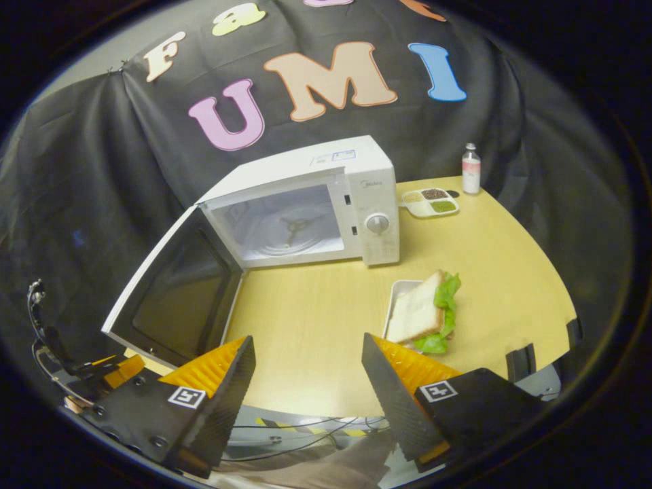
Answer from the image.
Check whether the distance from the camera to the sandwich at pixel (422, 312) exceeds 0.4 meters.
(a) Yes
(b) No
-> (b) No
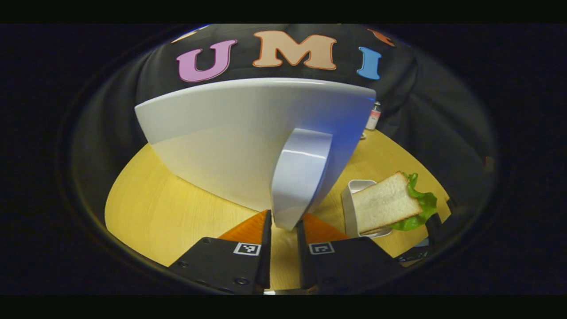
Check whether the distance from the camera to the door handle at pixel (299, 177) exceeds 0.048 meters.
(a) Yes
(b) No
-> (a) Yes
